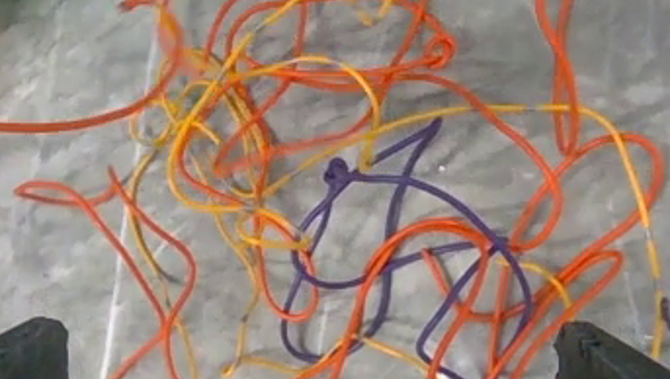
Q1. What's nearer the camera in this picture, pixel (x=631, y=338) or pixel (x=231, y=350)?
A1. Pixel (x=631, y=338) is in front.

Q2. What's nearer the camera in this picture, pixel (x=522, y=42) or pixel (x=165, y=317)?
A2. Pixel (x=522, y=42) is in front.

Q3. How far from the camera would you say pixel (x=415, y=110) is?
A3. About 24.2 centimeters from the camera.

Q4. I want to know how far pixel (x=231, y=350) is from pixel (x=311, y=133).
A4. It comes to 7.3 centimeters.

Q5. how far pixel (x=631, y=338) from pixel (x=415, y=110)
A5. That's roughly 8.5 centimeters.

